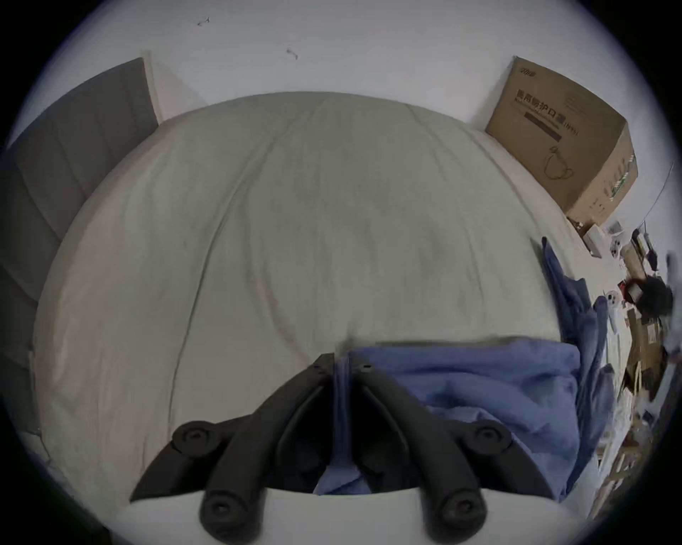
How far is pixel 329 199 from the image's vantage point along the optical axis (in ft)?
0.68

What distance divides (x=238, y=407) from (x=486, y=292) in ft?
0.77

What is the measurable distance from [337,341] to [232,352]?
7.5 cm

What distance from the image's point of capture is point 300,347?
130 mm

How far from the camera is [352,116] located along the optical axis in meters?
0.38

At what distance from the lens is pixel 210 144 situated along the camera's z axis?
27.0cm

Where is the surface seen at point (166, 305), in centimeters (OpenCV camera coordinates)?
(-14.7, 2.7, 12.8)

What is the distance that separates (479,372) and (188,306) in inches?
9.62

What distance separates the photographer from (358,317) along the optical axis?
14.5 cm

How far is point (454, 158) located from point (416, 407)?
1.431 ft

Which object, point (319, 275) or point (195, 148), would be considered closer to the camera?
point (319, 275)

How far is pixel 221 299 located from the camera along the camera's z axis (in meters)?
0.14

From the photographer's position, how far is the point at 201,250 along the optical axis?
15.8 cm

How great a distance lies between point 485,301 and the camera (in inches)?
6.44

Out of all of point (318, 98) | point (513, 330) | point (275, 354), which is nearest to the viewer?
point (275, 354)

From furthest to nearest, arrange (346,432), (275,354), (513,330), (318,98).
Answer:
(318,98) > (513,330) > (275,354) > (346,432)

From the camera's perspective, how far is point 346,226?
188 millimetres

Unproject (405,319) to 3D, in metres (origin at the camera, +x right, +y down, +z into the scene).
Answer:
(0.049, 0.035, 0.148)

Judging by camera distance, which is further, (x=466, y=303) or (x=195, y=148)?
(x=195, y=148)

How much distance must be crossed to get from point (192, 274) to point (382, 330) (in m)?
0.16

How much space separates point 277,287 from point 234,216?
9.5 centimetres

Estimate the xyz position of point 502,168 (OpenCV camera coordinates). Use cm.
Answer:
(42.8, -27.9, 37.5)

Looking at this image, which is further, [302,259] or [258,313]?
[302,259]
